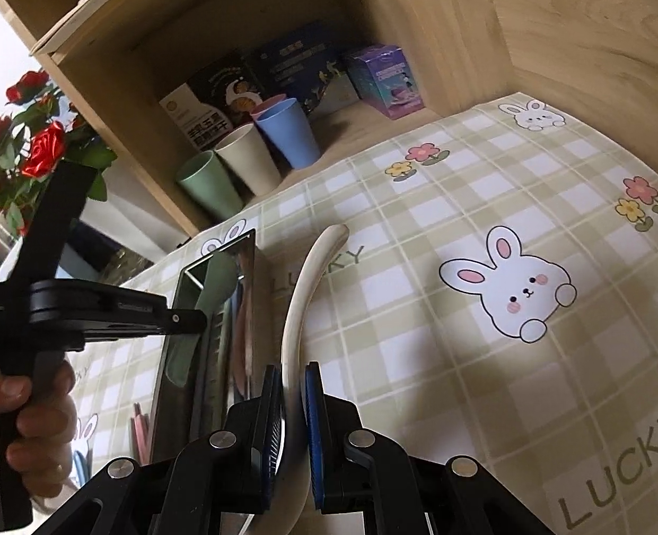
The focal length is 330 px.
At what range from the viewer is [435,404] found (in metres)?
0.17

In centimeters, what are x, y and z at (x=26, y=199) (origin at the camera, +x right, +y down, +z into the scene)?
(-41.6, -11.1, 30.6)

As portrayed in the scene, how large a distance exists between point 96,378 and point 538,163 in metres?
0.58

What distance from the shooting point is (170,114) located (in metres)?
0.52

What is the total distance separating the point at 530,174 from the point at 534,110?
0.16 m

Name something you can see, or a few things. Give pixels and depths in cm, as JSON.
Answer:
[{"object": "white spoon", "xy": [299, 296], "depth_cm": 12.9}, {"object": "green spoon", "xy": [212, 286], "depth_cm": 26.6}, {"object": "tray", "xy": [173, 413], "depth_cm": 21.3}]

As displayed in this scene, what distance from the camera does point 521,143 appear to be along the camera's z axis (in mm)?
297

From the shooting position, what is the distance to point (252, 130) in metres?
0.45

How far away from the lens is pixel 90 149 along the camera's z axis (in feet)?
1.06

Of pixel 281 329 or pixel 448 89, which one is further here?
pixel 448 89

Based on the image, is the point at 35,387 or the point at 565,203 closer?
the point at 35,387

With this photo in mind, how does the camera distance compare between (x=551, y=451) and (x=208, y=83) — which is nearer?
(x=551, y=451)

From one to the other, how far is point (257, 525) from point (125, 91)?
0.57m

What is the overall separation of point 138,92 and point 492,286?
58.3cm

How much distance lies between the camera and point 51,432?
109 mm

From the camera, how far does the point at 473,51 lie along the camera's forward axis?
34.6 centimetres

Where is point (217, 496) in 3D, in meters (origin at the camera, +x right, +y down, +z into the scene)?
(-0.024, 0.051, 0.057)

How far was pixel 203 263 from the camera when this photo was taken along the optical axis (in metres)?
0.32
